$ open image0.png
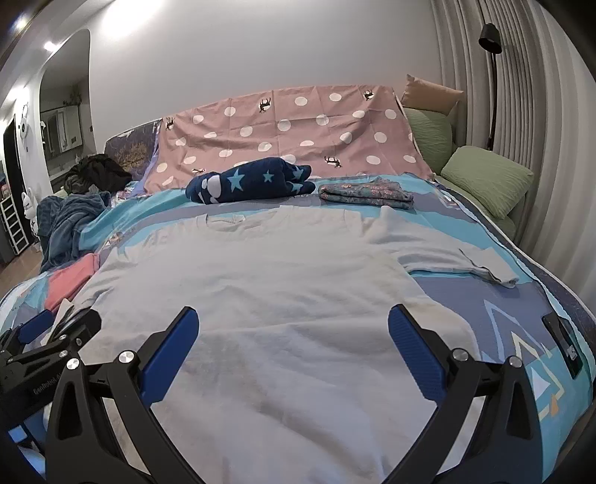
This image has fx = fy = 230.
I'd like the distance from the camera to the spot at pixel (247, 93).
Seen from the camera, the spot at pixel (247, 93) lies at a depth of 116.6 cm.
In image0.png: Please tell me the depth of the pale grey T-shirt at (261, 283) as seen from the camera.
The camera sees the pale grey T-shirt at (261, 283) at a depth of 27.8 cm.
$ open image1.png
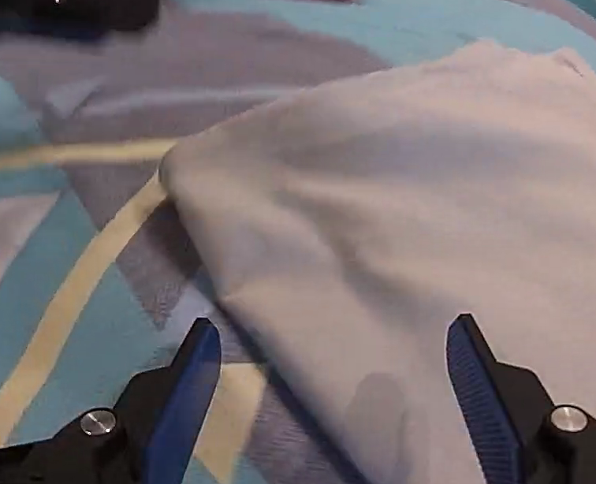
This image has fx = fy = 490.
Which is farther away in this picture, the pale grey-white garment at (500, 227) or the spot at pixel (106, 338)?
Measured from the camera, the farther of the pale grey-white garment at (500, 227) and the spot at pixel (106, 338) is the pale grey-white garment at (500, 227).
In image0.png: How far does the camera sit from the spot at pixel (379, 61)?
The distance between the lens and the spot at pixel (379, 61) is 106.0 cm.
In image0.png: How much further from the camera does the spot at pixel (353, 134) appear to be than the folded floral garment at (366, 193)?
The distance from the camera to the spot at pixel (353, 134) exceeds that to the folded floral garment at (366, 193) by 57.6 cm.
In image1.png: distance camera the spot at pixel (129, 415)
The spot at pixel (129, 415) lies at roughly 8.2 cm from the camera.
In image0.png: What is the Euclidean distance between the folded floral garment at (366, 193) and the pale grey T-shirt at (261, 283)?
The straight-line distance between the folded floral garment at (366, 193) and the pale grey T-shirt at (261, 283) is 31.8 cm.
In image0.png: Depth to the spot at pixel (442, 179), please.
The distance between the lens and the spot at pixel (442, 179) is 104.6 cm.
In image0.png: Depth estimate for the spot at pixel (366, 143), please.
Measured from the camera, the spot at pixel (366, 143) is 104.1 cm away.
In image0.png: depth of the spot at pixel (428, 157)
Relative to the camera, the spot at pixel (428, 157) sits at a depth of 109.6 cm.
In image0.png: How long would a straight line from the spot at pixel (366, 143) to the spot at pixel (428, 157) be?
The distance separating the spot at pixel (366, 143) and the spot at pixel (428, 157) is roughly 41.8 cm.
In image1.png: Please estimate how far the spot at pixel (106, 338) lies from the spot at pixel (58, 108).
distance from the spot at pixel (106, 338) to the spot at pixel (58, 108) is roughly 10.7 cm
